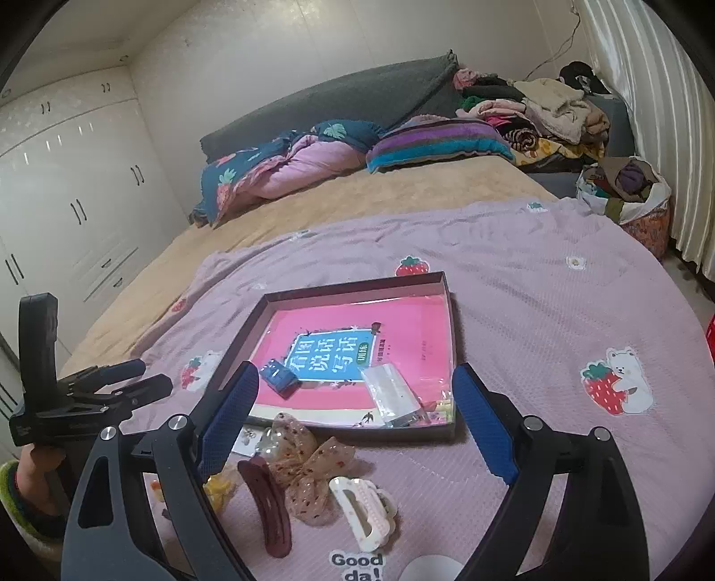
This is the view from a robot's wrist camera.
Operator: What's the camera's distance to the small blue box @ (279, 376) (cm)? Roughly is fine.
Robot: around 32 centimetres
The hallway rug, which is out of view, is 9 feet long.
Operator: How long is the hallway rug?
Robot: The hallway rug is 9 feet long.
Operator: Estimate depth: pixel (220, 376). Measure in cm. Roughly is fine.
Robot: around 34 centimetres
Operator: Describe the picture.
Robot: A gripper points at a bed where a shallow box and some hair accessories lie, with bedding and a heap of clothes at the back and a white wardrobe to the left.
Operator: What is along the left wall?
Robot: It is a tall white wardrobe with dark handles.
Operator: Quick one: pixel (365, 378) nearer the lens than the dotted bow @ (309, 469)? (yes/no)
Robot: no
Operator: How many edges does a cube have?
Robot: Twelve edges
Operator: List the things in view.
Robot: There is a bed with a strawberry-patterned cover, a shallow box with a pink inside, a small blue item, a clear packet, a sheer dotted hair accessory, a maroon clip, a white clip, a pillow, a quilt, piled clothes, a wardrobe, a curtain and a gripper.
